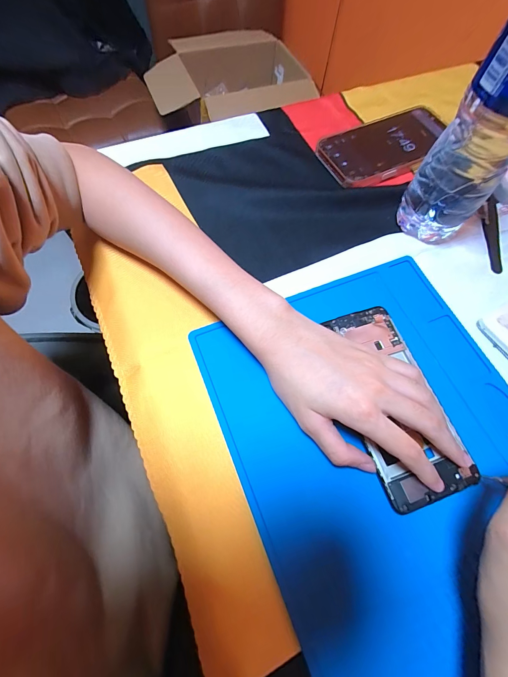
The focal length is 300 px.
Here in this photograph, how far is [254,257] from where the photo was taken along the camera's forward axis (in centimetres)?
29.0

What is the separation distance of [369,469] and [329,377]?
0.073 m

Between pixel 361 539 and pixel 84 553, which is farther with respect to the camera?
pixel 84 553

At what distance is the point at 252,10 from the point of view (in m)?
0.971

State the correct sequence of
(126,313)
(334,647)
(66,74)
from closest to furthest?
(334,647), (126,313), (66,74)

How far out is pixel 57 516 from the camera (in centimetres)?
27.3

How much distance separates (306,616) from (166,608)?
22.5 cm

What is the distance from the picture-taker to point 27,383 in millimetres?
246

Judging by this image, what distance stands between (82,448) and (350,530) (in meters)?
0.263

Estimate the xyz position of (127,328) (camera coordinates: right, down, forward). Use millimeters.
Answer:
(-113, -9, 270)

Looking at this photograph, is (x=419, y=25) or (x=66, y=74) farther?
(x=419, y=25)

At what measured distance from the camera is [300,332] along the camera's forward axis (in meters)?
0.222

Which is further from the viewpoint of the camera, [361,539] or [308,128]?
[308,128]

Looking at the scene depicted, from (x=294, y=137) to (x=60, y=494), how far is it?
0.468m

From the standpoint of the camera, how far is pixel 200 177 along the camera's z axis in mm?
329

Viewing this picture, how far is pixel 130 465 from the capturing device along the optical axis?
1.186ft

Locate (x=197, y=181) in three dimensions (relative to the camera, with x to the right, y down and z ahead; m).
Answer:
(-0.062, -0.170, 0.328)

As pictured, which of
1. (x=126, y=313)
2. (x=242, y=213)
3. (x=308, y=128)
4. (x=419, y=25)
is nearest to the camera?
(x=126, y=313)

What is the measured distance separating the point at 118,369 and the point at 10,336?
0.253 ft

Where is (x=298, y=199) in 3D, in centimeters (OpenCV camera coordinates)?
(4.8, -14.7, 32.0)

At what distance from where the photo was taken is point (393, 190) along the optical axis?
0.328m

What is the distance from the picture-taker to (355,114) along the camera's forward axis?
39.7cm

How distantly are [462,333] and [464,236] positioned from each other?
11.7cm
